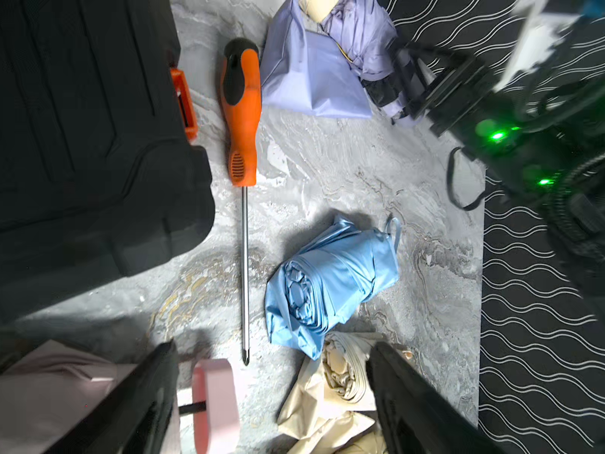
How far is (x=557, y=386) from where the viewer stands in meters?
0.610

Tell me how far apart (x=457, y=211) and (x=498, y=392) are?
439mm

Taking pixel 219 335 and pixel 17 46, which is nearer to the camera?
pixel 17 46

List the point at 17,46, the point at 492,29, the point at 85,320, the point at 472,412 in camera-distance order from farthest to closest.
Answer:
the point at 472,412
the point at 492,29
the point at 85,320
the point at 17,46

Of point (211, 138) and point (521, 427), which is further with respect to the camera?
point (521, 427)

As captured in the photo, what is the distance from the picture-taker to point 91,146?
89mm

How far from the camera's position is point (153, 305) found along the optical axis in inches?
6.88

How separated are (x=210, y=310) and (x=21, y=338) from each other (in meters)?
0.112

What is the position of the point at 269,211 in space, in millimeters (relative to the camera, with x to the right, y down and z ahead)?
(-34, -15, 243)

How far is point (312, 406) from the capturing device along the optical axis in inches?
9.96

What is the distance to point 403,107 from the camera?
1.044 feet

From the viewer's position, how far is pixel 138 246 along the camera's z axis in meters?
0.102

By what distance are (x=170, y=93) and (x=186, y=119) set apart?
0.022 m

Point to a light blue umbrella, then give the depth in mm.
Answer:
[330,283], 240 mm

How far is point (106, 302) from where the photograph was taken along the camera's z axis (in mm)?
155

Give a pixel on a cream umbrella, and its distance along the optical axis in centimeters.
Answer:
(338, 377), 26.7 centimeters

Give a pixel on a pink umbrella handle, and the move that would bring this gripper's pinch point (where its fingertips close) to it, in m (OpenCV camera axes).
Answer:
(212, 405), offset (-0.050, 0.064, 0.070)

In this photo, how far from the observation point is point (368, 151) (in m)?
0.348

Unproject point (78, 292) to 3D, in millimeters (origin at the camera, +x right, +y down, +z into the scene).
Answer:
(-89, 24, 93)

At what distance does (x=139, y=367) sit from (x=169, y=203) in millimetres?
62
